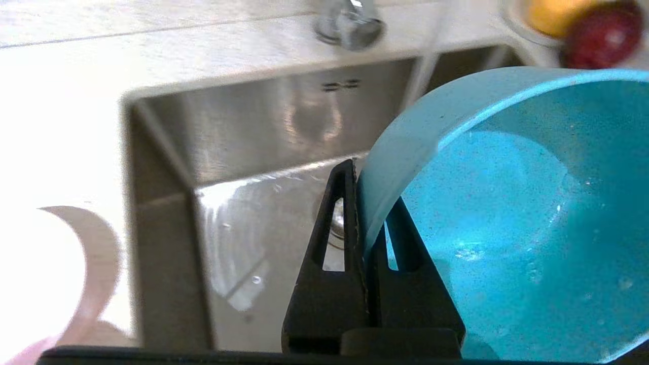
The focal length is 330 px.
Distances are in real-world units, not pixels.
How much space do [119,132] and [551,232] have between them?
1.194ft

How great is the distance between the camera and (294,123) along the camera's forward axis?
0.46 meters

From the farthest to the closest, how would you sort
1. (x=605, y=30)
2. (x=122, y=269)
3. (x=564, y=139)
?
(x=605, y=30) → (x=122, y=269) → (x=564, y=139)

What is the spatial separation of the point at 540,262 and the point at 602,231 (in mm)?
28

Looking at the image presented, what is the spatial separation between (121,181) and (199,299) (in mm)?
193

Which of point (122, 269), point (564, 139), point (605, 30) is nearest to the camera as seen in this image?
point (564, 139)

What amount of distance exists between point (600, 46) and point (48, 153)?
57.8 centimetres

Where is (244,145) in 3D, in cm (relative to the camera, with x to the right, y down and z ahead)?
(-11.4, -6.3, 47.1)

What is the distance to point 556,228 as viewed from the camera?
0.513ft

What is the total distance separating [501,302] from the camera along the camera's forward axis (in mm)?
159

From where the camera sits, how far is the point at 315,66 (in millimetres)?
395

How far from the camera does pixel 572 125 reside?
13.0cm

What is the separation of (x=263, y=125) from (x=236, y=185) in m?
0.13

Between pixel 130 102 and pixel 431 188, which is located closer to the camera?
pixel 431 188

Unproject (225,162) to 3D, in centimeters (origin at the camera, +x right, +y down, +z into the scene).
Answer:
(-14.7, -3.9, 49.1)

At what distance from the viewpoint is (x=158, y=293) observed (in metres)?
0.30

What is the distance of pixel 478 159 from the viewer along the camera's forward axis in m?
0.15

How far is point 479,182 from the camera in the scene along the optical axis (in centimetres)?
15.5

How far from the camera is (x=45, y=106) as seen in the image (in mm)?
330

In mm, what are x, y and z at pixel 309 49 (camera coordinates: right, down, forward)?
(-18, -171, 405)

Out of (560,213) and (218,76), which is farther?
(218,76)

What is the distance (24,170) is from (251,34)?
275 millimetres

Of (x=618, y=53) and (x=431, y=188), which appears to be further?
(x=618, y=53)
